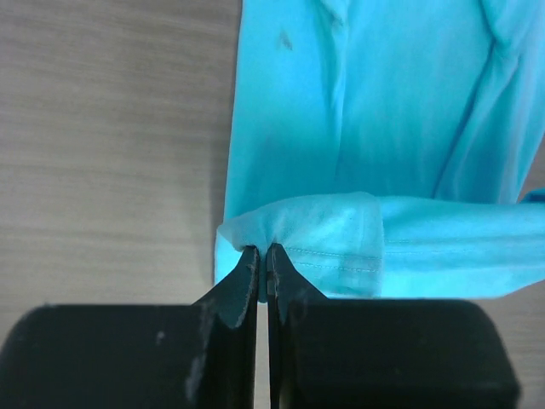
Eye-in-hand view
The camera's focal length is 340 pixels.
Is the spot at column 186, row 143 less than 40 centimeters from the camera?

yep

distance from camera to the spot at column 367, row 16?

about 21.7 centimeters

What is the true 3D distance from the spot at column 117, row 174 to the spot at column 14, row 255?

about 9.5 centimeters

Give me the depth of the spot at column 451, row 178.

about 26.6 centimeters

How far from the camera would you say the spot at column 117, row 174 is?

about 22.6 centimeters

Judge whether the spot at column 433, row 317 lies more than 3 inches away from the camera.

nope

